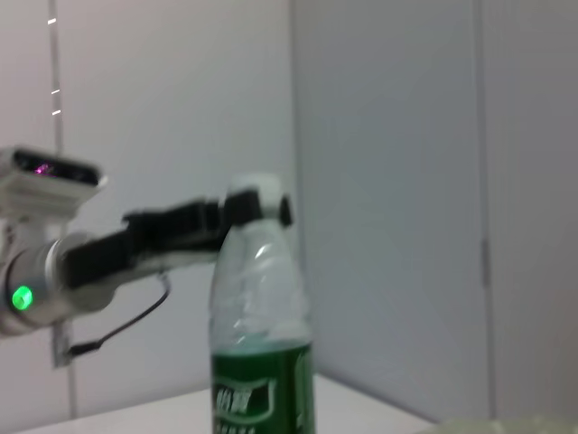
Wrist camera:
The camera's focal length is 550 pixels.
What's the camera's distance to the surface at (144, 299)?
Answer:
0.784 metres.
Next, the distance between the surface at (384, 281) and the surface at (361, 229).
Answer:
0.082 metres.
Say whether the surface at (128, 28) is located less than 1 metre from the camera that shot this.
Answer:
Yes.
what's the real distance the surface at (362, 57) to the surface at (128, 28)
Answer:
0.327 metres.
distance camera the surface at (361, 229)
Answer:
0.746 metres.
Tell me how far into the scene the surface at (362, 57) sits, measured from the camera.
Answer:
0.729 metres.
Estimate how far from the lens the surface at (157, 72) is.
Answer:
0.789 metres.
